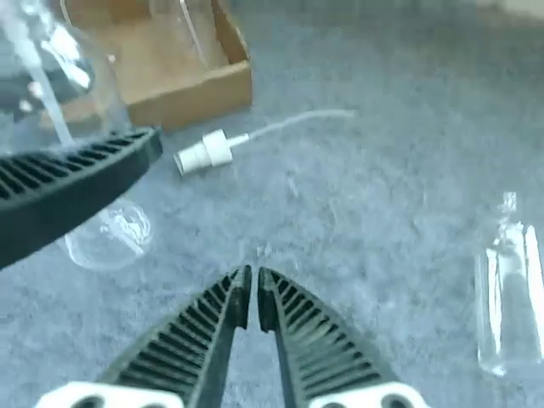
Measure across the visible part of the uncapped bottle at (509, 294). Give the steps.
Real span ≈ 12.9 cm
Endpoints: (509, 192), (509, 372)
Span in pixels = 372 - 192 = 180 px
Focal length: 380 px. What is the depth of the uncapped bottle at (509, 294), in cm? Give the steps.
Depth = focal length × real span / span in pixels = 380 × 12.9 / 180 = 27.2 cm
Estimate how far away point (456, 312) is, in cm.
24.6
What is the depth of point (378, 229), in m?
0.275
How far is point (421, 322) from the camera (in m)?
0.243
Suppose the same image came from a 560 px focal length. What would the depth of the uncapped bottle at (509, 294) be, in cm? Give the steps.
Depth = focal length × real span / span in pixels = 560 × 12.9 / 180 = 40.1 cm
